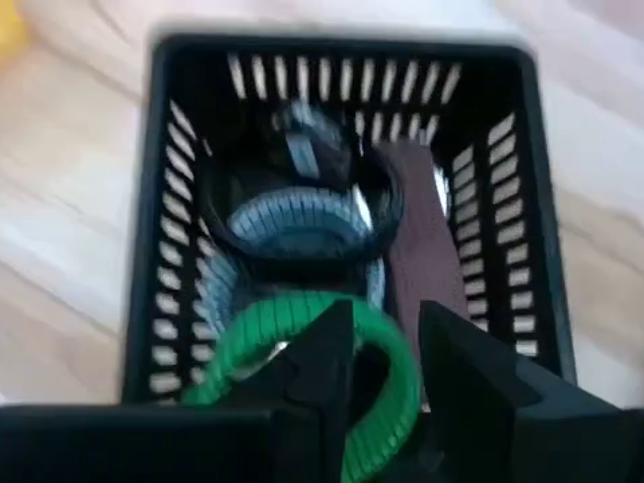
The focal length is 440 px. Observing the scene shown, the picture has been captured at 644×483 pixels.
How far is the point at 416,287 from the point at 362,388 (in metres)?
0.036

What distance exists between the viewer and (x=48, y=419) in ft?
0.120

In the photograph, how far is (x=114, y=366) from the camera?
15.7 centimetres

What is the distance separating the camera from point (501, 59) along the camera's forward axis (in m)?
0.129

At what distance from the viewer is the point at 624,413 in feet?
0.123

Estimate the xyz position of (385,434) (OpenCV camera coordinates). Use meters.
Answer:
(0.019, 0.056, 0.126)

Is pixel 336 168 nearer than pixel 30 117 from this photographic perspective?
Yes

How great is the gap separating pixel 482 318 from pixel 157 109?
0.118m

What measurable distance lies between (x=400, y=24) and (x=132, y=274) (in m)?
0.156

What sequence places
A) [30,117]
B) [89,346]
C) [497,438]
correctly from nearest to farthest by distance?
[497,438] → [89,346] → [30,117]

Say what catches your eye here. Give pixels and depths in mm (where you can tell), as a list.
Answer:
- black ring (305, 223)
- green ring (273, 318)
- dark brown strip (419, 248): 144 mm

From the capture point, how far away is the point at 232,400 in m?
0.059

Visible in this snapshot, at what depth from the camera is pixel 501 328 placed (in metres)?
0.133

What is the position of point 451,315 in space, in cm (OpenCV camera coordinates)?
(2.8, 1.6, 9.4)

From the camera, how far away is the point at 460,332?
8.4 centimetres

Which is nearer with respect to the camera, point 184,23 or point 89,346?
point 89,346

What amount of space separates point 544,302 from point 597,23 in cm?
15.8

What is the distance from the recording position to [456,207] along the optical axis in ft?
0.530
